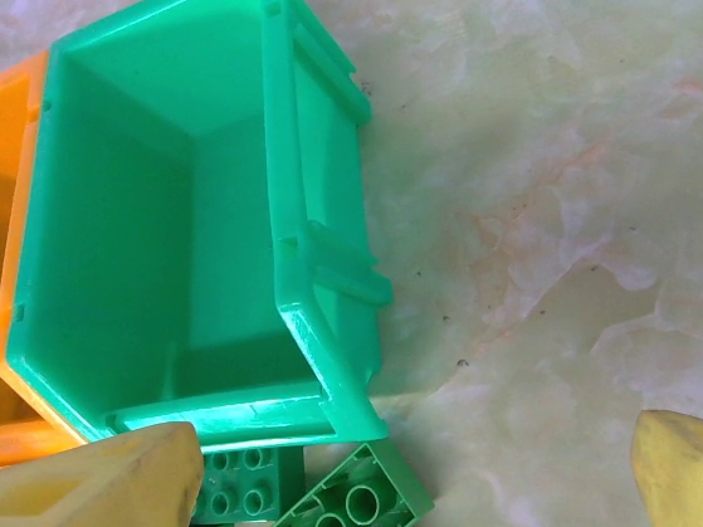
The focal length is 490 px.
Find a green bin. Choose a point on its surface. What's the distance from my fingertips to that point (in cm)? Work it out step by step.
Where the fingertips would meet: at (415, 440), depth ≈ 9.3 cm
Green bin: at (199, 286), depth ≈ 24.8 cm
Ahead = object depth − fingertip depth = 24.8 − 9.3 = 15.5 cm
Right of the fingertips ≈ -10.7 cm
Down from the fingertips ≈ -1.7 cm
Straight-line distance = √(ahead² + right² + down²) = √(15.5² + (-10.7)² + (-1.7)²) = 18.9 cm
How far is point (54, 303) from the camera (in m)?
0.183
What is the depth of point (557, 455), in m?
0.173
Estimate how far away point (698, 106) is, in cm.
18.6
